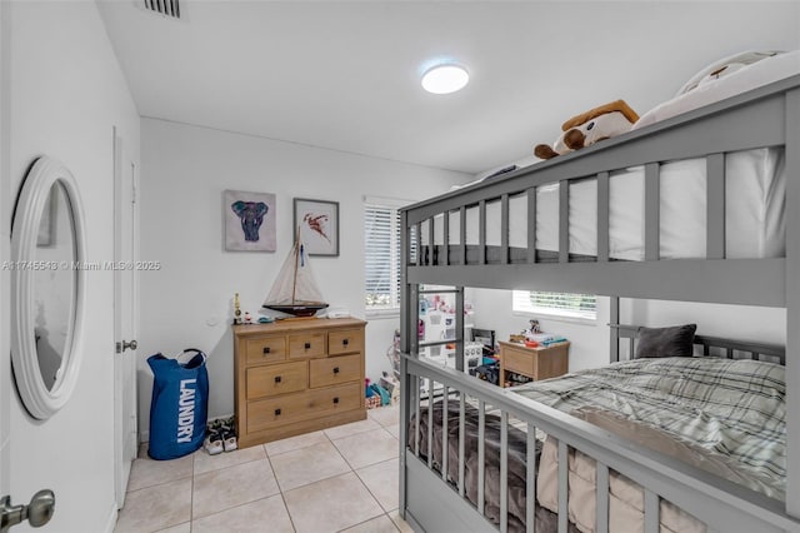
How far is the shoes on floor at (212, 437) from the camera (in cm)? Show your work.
Endpoints: (214, 421), (214, 455)
Physical size ≈ 26.2 cm
Apparent size = 455 - 421 = 34 px
Focal length ≈ 350 px
Distance from the camera = focal length · physical size / apparent size = 350 · 26.2 / 34 = 269.7 cm
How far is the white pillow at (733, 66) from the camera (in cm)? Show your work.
Endpoints: (676, 94), (782, 51)
Physical size ≈ 33.2 cm
Apparent size = √((782 - 676)² + (94 - 51)²) = 114 px
Distance from the camera = focal length · physical size / apparent size = 350 · 33.2 / 114 = 101.9 cm
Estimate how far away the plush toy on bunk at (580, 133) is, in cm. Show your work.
Endpoints: (533, 152), (638, 113)
Physical size ≈ 34.4 cm
Apparent size = √((638 - 533)² + (152 - 113)²) = 112 px
Distance from the camera = focal length · physical size / apparent size = 350 · 34.4 / 112 = 107.5 cm
